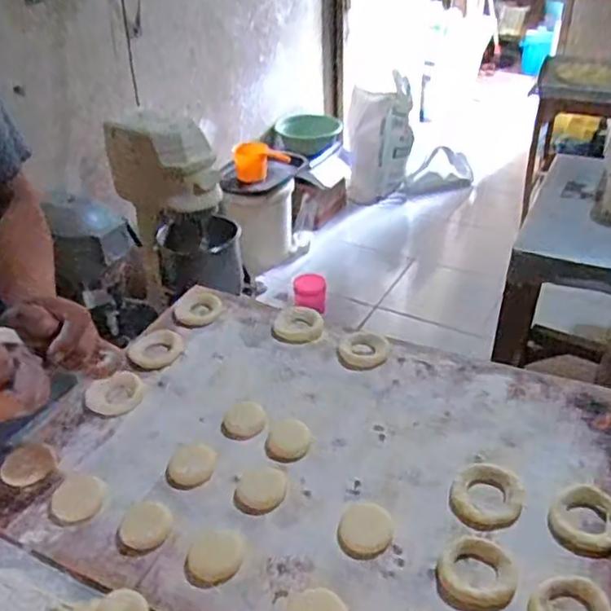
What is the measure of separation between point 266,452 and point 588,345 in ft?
5.075

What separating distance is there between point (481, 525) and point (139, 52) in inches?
91.26

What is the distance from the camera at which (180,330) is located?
0.853 meters

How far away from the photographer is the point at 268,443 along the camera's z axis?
67.6 centimetres

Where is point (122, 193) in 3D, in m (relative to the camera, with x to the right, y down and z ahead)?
(-0.625, -0.383, 2.217)

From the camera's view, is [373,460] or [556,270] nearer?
[373,460]

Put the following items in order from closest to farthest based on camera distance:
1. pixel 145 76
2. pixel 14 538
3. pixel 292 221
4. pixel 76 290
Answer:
pixel 14 538 → pixel 76 290 → pixel 145 76 → pixel 292 221

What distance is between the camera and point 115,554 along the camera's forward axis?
58.8cm

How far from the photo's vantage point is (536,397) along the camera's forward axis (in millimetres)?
728

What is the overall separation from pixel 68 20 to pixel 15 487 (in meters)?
2.007

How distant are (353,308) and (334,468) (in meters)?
1.802

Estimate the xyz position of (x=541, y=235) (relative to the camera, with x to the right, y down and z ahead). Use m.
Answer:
(0.568, -0.168, 1.562)

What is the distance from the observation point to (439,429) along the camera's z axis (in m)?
0.689

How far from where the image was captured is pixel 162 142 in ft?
6.417

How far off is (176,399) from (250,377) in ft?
0.292

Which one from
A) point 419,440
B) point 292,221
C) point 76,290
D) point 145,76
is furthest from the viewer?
point 292,221

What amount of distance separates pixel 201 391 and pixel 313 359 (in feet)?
0.461

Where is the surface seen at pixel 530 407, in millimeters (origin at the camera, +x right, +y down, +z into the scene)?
(248, 113, 715)

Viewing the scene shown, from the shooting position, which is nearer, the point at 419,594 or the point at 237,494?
the point at 419,594

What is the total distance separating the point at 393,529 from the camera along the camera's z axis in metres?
0.584

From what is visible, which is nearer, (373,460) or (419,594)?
(419,594)

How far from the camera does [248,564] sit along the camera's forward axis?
56.9 cm

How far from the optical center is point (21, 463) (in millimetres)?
671
